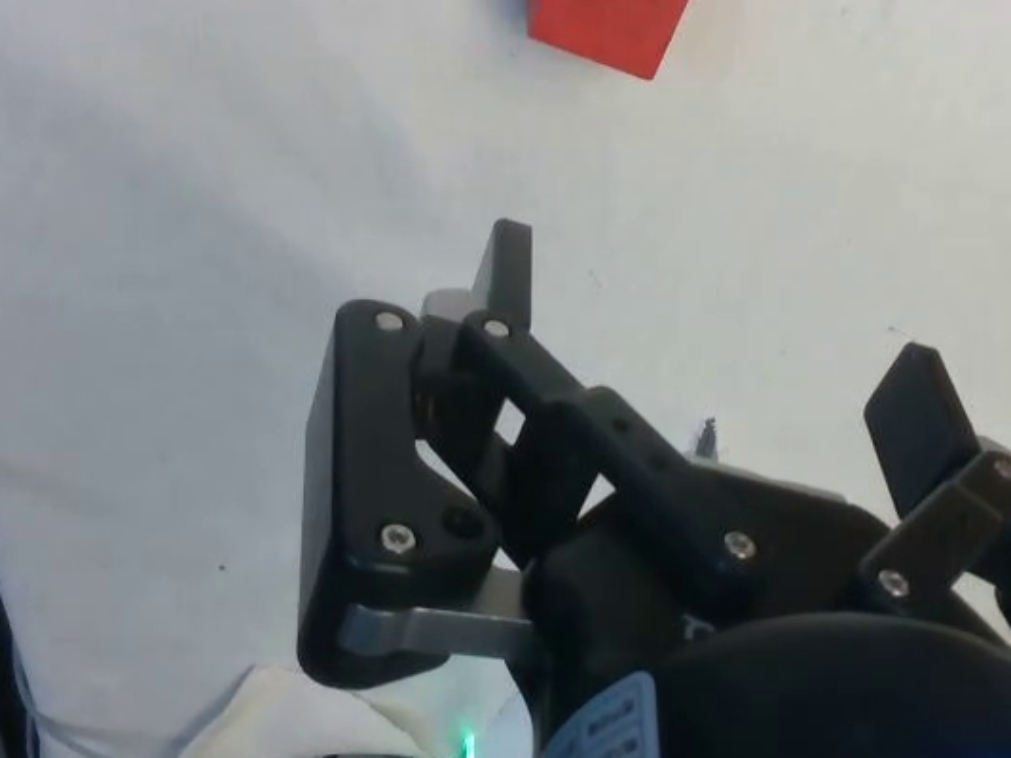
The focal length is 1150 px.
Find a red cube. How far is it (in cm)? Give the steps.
Position in the image: (623, 33)
Opposite edges: (535, 37), (670, 37)
Size in the image = 670 − 535 = 135 px
Physical size ≈ 4.9 cm
Distance from the camera = focal length × physical size / size in the image = 1150 × 4.9 / 135 = 41.7 cm
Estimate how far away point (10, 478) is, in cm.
60.6
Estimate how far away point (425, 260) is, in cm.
53.2
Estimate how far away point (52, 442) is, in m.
0.591
